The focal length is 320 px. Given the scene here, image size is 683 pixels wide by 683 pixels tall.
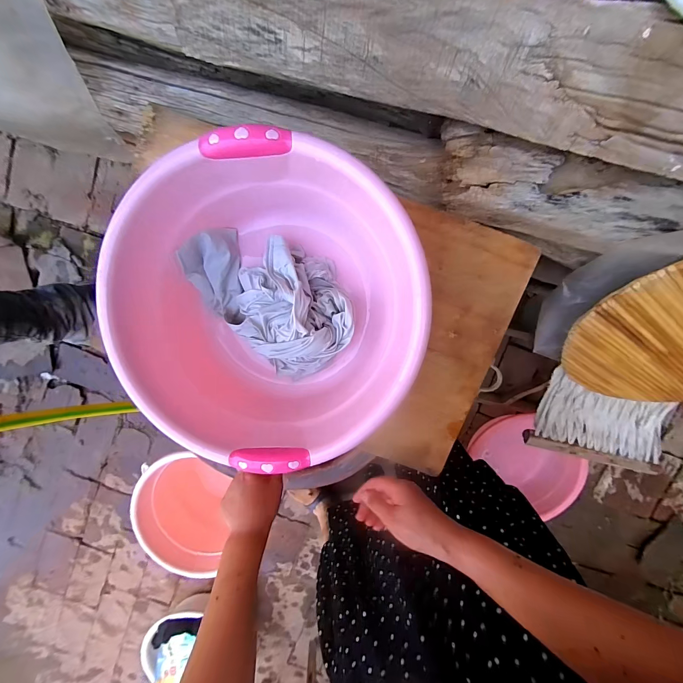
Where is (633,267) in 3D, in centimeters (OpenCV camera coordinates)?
(43.7, -11.0, 47.7)

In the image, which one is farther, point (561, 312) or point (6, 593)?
point (6, 593)

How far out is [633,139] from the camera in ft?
1.202

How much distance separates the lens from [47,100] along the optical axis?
22.89 inches

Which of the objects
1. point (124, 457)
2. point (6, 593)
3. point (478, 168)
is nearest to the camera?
point (478, 168)

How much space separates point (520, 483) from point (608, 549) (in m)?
0.478

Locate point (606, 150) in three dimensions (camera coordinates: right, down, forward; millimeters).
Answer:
(311, -224, 374)

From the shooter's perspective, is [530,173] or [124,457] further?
[124,457]

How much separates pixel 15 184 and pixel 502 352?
1.583 meters

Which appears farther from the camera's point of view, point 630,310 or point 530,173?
point 630,310

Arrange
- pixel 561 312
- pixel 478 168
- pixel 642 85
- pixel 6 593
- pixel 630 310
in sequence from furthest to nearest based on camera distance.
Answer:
pixel 6 593
pixel 561 312
pixel 630 310
pixel 478 168
pixel 642 85

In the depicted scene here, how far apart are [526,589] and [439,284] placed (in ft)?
1.264

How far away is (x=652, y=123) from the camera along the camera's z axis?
13.92 inches

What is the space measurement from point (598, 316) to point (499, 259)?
203mm

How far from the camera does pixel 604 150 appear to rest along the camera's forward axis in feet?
1.228

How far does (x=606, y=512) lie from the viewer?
115.6 cm

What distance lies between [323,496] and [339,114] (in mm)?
986

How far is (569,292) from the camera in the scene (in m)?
0.555

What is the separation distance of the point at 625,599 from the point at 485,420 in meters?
0.915

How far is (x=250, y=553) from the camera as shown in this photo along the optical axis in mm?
409

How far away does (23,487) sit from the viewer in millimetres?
1170

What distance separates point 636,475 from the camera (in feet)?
3.697

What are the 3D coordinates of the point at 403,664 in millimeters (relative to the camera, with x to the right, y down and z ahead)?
(92, 479, 472)
